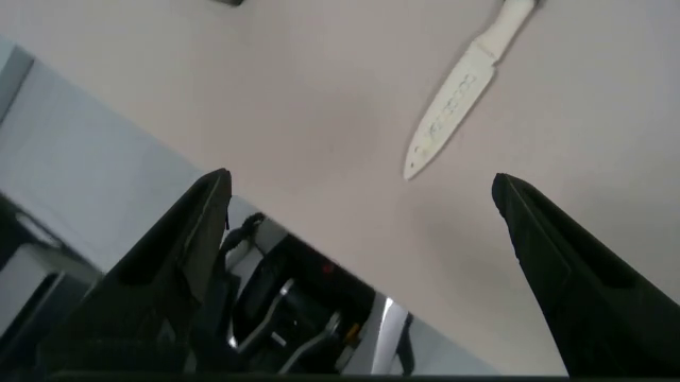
### Q: distance between point (193, 72) and point (401, 226), in centimetres?
Around 25.8 centimetres.

### Farther one, point (290, 90) or point (676, 220)?
Point (290, 90).

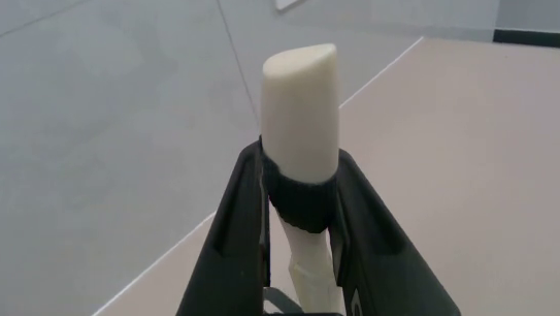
### Q: distance between point (95, 50) and point (518, 135), in centimetres?
Around 72.2 centimetres.

### Farther one, point (559, 282) or point (518, 135)?
Point (518, 135).

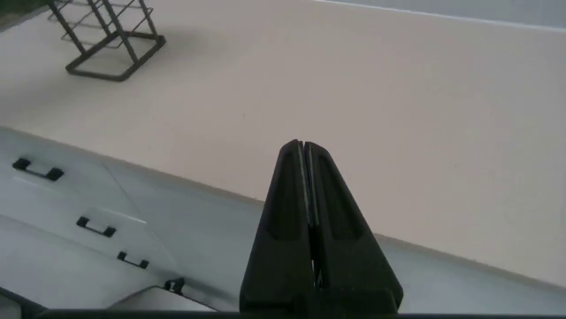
### Q: distance between point (94, 152) and point (55, 245), in centimetres?
Around 104.8 centimetres.

### Farther one, point (152, 87) or point (497, 42)?
Point (497, 42).

